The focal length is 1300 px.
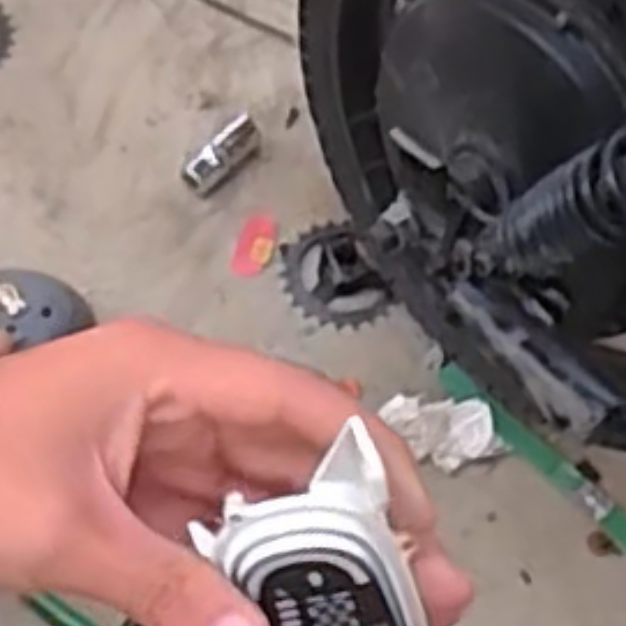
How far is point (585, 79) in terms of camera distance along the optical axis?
68.3 cm

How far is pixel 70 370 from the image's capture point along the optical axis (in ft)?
1.061

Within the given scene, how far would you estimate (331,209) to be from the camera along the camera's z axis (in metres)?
0.974

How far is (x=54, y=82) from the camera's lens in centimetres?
101.3

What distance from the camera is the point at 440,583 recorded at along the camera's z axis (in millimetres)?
324

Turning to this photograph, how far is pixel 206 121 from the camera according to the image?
1.003 meters

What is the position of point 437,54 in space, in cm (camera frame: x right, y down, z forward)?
(6.9, -14.4, 74.4)

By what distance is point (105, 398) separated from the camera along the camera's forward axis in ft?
1.043

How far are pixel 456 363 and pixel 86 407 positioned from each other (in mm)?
605

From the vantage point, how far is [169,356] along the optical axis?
1.048 feet

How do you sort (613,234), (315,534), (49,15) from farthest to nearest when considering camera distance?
1. (49,15)
2. (613,234)
3. (315,534)

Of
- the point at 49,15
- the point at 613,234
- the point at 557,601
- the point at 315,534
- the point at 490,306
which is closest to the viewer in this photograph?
the point at 315,534

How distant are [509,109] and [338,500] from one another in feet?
1.494

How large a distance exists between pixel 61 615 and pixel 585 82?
440mm

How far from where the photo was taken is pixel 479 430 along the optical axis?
88.5 cm

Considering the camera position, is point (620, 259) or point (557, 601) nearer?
point (620, 259)

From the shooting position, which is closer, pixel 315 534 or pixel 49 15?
pixel 315 534

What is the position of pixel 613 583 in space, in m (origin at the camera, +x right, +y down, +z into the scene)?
(0.200, 0.180, 0.865)

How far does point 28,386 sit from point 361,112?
57.5 centimetres

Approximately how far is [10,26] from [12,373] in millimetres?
756

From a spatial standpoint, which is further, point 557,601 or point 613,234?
point 557,601

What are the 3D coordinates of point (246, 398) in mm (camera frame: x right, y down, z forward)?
(-16, 21, 318)

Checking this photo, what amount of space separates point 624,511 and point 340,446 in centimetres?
61.6
